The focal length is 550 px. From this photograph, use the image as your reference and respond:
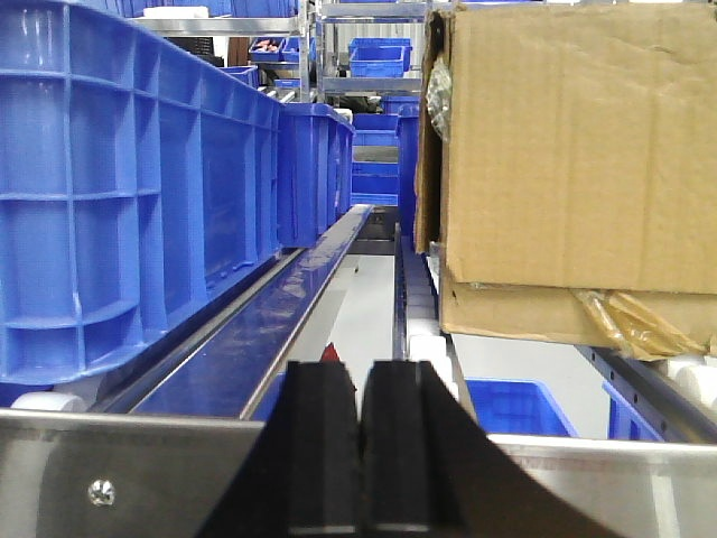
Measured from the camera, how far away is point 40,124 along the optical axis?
23.2cm

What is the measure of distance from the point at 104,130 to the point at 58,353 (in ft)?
0.336

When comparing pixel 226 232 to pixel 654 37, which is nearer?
pixel 654 37

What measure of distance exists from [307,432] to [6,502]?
149 millimetres

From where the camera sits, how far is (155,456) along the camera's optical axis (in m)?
0.190

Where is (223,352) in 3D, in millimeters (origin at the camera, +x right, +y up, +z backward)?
(-73, -54, -300)

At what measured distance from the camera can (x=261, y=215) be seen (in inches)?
21.45

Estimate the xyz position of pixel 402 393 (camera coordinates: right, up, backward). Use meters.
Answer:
(0.008, -0.025, -0.099)

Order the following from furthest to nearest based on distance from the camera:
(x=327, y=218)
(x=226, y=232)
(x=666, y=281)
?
(x=327, y=218), (x=226, y=232), (x=666, y=281)

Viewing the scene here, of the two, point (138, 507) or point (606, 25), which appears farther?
point (606, 25)

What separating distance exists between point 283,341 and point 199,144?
13.6 cm

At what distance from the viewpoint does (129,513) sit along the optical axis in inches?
7.43

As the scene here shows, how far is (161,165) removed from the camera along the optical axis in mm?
306

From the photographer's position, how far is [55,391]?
0.250 metres

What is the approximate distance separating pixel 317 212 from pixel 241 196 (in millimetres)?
222

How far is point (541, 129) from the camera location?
1.001 ft

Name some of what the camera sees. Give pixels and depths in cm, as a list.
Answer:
- brown cardboard box (570, 168): 30.7 cm

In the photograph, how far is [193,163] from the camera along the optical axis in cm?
34.5
